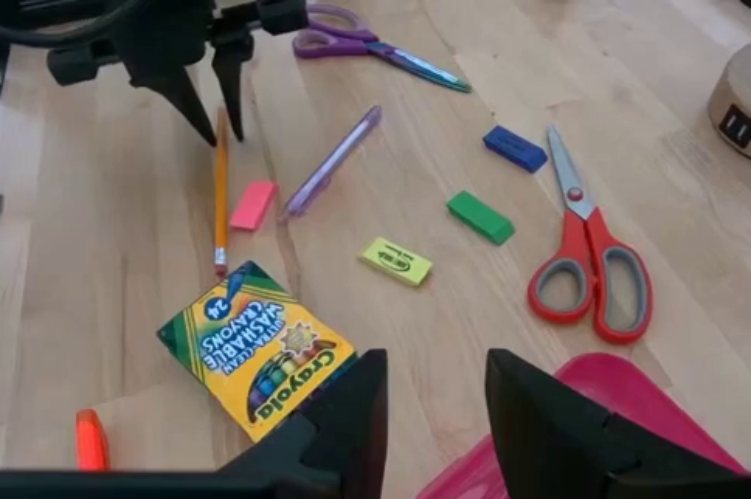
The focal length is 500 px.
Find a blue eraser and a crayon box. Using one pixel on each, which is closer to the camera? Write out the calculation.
Blue eraser: at (503, 141), depth ≈ 39.3 cm
Crayon box: at (255, 347), depth ≈ 28.3 cm
Depths: 28.3 < 39.3
Closer: crayon box
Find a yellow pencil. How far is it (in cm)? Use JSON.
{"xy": [221, 121], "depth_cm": 42.9}
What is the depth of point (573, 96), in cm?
42.8
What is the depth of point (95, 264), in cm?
35.3
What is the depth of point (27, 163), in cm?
41.5
